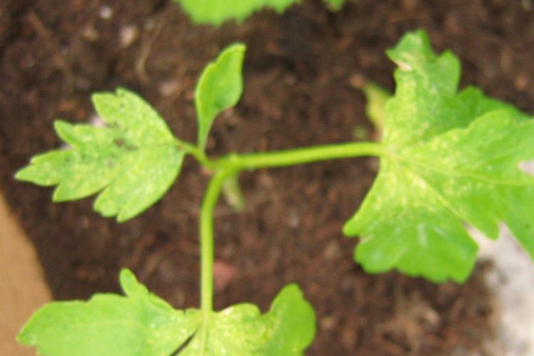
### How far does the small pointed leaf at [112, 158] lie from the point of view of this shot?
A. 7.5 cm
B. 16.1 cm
B. 16.1 cm

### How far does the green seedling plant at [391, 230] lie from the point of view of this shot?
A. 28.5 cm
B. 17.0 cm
B. 17.0 cm

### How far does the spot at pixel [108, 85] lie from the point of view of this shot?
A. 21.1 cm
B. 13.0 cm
A. 21.1 cm

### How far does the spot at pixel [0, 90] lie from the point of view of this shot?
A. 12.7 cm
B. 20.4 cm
B. 20.4 cm

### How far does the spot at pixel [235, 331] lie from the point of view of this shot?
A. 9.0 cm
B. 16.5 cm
B. 16.5 cm

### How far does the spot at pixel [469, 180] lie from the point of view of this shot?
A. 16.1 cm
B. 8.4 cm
A. 16.1 cm

